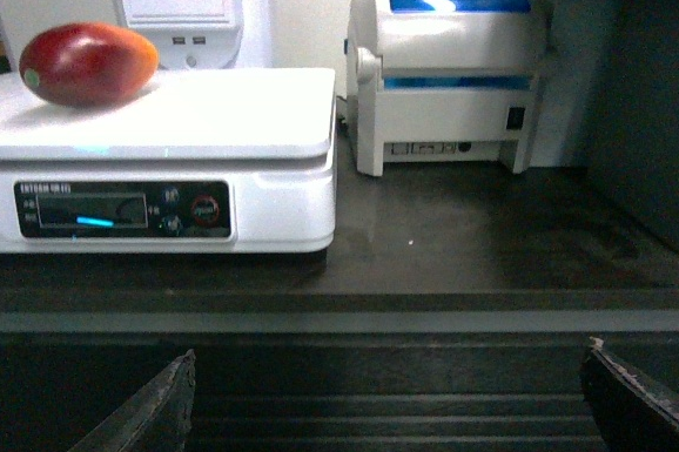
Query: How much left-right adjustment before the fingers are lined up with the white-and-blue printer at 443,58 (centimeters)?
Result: 7.9 centimeters to the right
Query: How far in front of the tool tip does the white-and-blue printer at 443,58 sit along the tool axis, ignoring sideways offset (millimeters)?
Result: 380 millimeters
